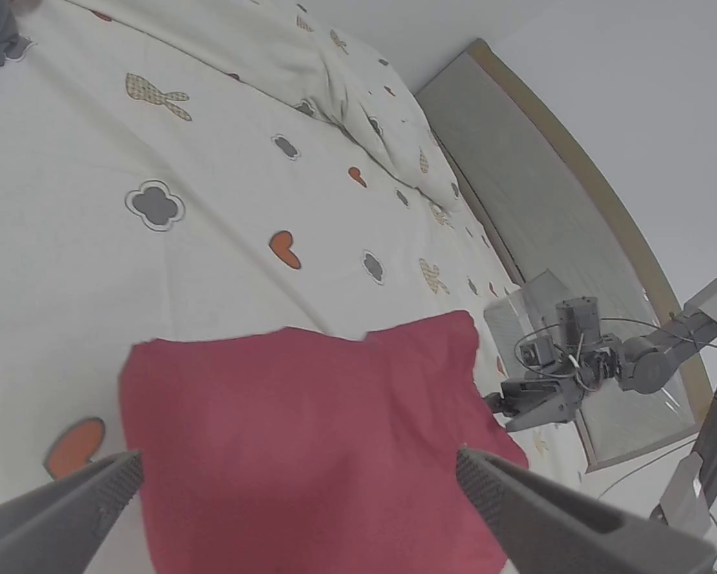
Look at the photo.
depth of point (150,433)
Its depth is about 11.7 centimetres.
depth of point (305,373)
Its depth is about 16.4 centimetres.
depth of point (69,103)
Its depth is about 19.5 centimetres.
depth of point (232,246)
Its depth is about 26.3 centimetres.
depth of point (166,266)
Its depth is about 20.7 centimetres.
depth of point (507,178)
Its depth is about 105.7 centimetres.
